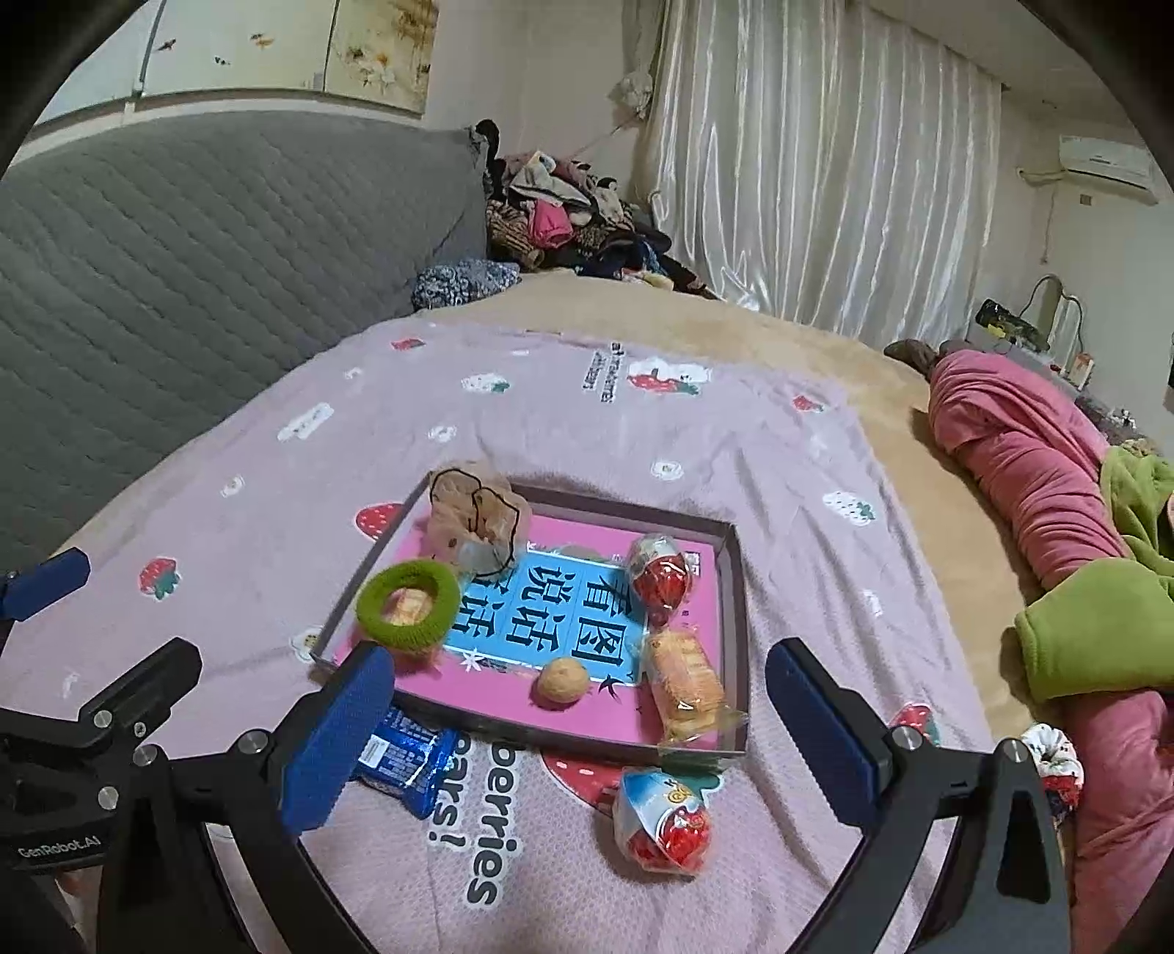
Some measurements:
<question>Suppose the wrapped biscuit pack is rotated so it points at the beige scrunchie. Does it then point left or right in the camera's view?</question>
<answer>left</answer>
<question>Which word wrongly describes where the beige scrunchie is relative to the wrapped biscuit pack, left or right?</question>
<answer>right</answer>
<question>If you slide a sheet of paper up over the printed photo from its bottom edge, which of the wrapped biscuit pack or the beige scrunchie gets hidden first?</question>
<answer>the wrapped biscuit pack</answer>
